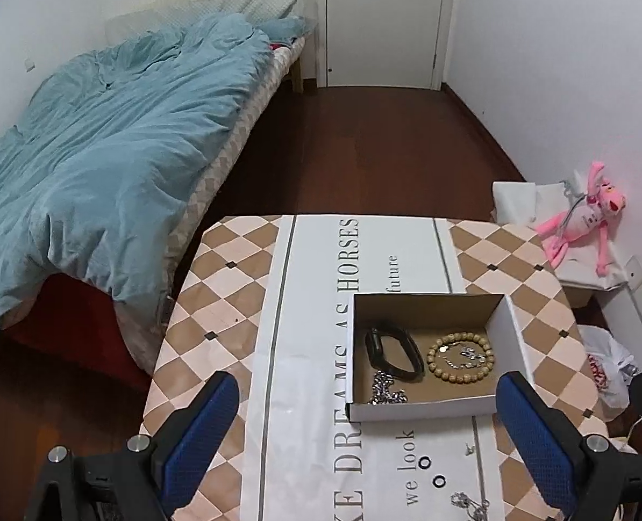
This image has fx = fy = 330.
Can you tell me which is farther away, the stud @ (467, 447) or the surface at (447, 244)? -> surface at (447, 244)
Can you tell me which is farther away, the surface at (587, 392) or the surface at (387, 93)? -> surface at (387, 93)
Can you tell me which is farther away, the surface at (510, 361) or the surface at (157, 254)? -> surface at (157, 254)
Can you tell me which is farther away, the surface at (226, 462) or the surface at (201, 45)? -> surface at (201, 45)
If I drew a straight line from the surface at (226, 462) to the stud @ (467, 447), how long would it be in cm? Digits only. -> 25.7
